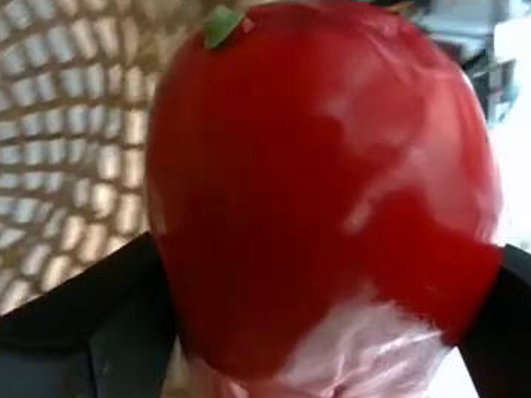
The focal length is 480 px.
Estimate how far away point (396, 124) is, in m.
0.068
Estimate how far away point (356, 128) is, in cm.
6.7
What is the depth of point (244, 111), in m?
0.068
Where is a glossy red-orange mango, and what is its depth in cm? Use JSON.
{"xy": [326, 184], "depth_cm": 6.7}
